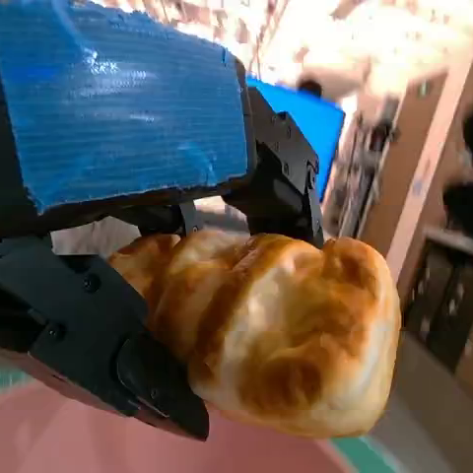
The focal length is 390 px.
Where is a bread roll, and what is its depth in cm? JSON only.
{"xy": [278, 330], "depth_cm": 9.0}
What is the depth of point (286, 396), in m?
0.08
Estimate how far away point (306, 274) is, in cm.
9.7
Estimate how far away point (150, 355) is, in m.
0.09
